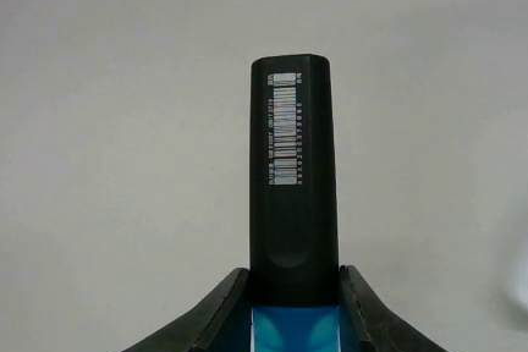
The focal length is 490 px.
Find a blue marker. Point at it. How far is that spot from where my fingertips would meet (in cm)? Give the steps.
Where the fingertips would meet: pixel (297, 278), depth ≈ 14.9 cm
Blue marker: pixel (293, 236), depth ≈ 13.5 cm
Forward = object depth − fingertip depth = 13.5 − 14.9 = -1.4 cm
Right of the fingertips ≈ 0.0 cm
Down from the fingertips ≈ -1.4 cm
Straight-line distance = √(forward² + right² + down²) = √((-1.4)² + 0.0² + (-1.4)²) = 2.0 cm
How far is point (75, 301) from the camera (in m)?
0.40
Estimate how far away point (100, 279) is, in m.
0.39
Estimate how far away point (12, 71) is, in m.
0.52
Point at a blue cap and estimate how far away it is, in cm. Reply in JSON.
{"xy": [296, 340], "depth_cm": 13.3}
